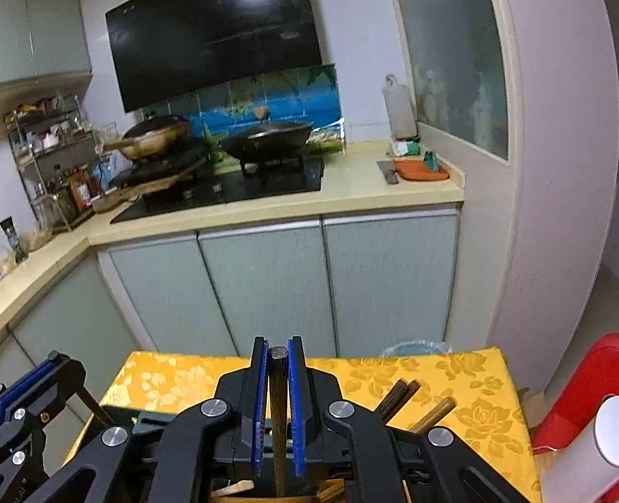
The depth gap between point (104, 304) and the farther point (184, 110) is 24.1 centimeters.
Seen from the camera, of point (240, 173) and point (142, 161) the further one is point (240, 173).
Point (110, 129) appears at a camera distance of 125.6 centimeters.
